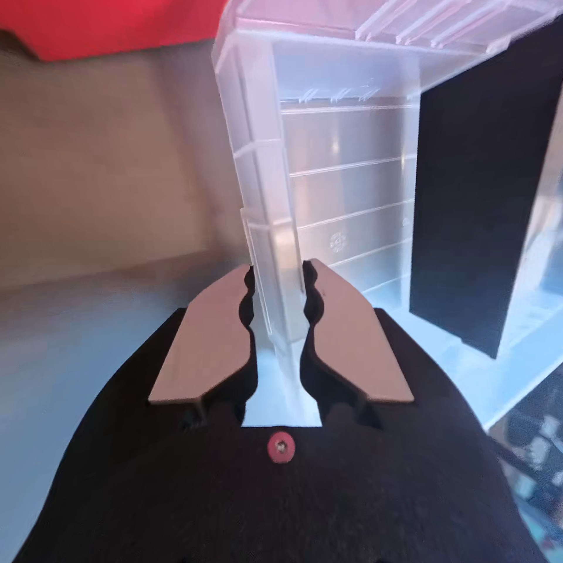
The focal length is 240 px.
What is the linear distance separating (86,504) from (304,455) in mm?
42

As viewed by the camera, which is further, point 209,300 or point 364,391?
point 209,300

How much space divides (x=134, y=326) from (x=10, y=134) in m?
0.099

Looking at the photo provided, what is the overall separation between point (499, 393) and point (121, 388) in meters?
0.294

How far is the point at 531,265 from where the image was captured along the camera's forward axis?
31.1 cm

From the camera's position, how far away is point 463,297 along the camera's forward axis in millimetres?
183

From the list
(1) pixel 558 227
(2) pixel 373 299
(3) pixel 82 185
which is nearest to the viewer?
(3) pixel 82 185

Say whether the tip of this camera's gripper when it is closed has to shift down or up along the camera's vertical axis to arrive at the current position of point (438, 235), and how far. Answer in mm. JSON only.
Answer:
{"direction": "up", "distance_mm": 28}

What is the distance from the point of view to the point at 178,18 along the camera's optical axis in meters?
0.094

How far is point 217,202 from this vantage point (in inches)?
5.53

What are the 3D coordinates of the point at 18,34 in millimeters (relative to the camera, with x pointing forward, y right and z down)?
(79, -87, -82)

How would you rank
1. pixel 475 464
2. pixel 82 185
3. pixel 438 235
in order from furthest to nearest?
1. pixel 438 235
2. pixel 82 185
3. pixel 475 464

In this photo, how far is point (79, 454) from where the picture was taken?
2.04 inches

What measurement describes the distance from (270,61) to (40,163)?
4.26 inches

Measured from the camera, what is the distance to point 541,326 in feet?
0.903

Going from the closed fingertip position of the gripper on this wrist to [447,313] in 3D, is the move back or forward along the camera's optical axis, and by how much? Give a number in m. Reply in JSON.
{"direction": "forward", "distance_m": 0.054}

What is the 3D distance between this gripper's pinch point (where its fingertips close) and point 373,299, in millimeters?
116

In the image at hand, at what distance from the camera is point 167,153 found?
0.123 m

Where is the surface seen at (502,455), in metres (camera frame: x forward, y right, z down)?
(1.687, 1.578, 1.245)

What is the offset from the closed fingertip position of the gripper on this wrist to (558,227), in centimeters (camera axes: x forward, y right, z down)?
(17.5, 37.5, -6.4)

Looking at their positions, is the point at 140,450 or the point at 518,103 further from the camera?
the point at 518,103

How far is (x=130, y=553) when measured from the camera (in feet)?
0.122

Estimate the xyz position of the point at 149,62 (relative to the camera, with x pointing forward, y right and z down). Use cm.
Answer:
(11.1, -6.2, -10.3)

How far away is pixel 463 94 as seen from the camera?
14.9cm

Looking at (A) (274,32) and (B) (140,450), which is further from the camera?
(A) (274,32)

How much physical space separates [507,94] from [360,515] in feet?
0.674

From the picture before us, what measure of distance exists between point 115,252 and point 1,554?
0.192m
